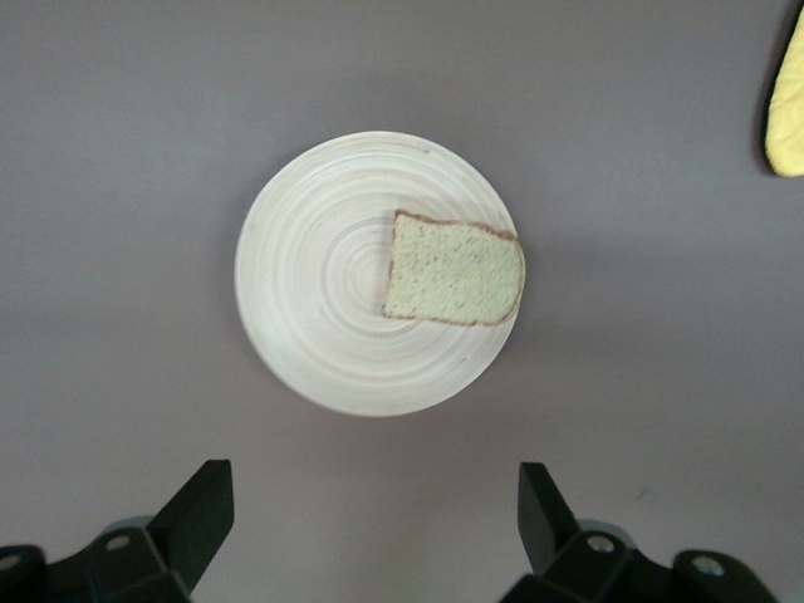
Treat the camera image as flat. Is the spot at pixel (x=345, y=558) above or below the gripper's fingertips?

below

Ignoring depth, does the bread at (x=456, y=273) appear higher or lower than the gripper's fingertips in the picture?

higher

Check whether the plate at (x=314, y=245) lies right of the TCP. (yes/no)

no

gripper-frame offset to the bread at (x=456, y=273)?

right 0.063 m, then up 0.067 m, then forward 0.354 m

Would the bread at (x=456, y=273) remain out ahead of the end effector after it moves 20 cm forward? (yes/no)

yes

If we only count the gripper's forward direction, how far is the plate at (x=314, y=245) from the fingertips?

0.366 m

